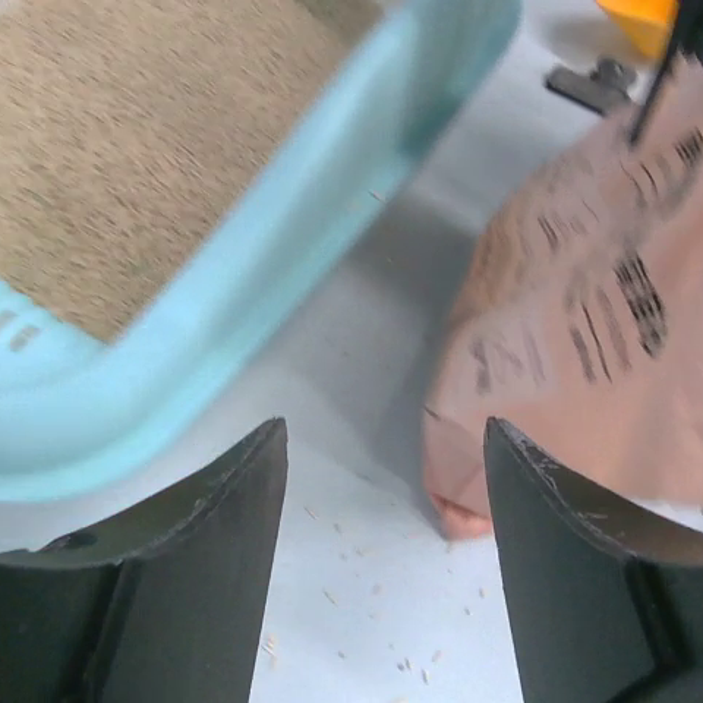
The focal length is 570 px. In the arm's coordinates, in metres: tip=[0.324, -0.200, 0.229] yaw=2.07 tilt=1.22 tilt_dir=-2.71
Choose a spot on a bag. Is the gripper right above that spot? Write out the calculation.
Bag: at (653, 314)
Going straight down, the gripper lands at: (326, 498)
Error right in the picture ≈ 0.099 m
Error up in the picture ≈ 0.046 m
Picture right, in the arm's axes = (cos(yaw), sin(yaw)) = (cos(2.07), sin(2.07)) = (-0.479, 0.878)
Picture up, in the arm's axes = (-sin(yaw), cos(yaw)) = (-0.878, -0.479)
Move = error right × picture right + error up × picture up = 0.099 × (-0.479, 0.878) + 0.046 × (-0.878, -0.479) = (-0.088, 0.065) m
Goal = tip + move = (0.324, -0.200) + (-0.088, 0.065) = (0.236, -0.135) m
Length of the move = √((-0.088)² + 0.065²) = 0.109 m
Lined up (within 0.02 m)? 0.109 ≥ 0.02, so no
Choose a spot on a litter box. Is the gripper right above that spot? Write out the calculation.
Litter box: at (35, 410)
Going straight down, the gripper lands at: (326, 498)
Error right in the picture ≈ -0.125 m
Error up in the picture ≈ 0.023 m
Picture right, in the arm's axes = (cos(yaw), sin(yaw)) = (cos(2.07), sin(2.07)) = (-0.479, 0.878)
Picture up, in the arm's axes = (-sin(yaw), cos(yaw)) = (-0.878, -0.479)
Move = error right × picture right + error up × picture up = -0.125 × (-0.479, 0.878) + 0.023 × (-0.878, -0.479) = (0.040, -0.121) m
Goal = tip + move = (0.324, -0.200) + (0.040, -0.121) = (0.364, -0.321) m
Length of the move = √(0.040² + (-0.121)²) = 0.127 m
Lined up (within 0.02 m)? 0.127 ≥ 0.02, so no
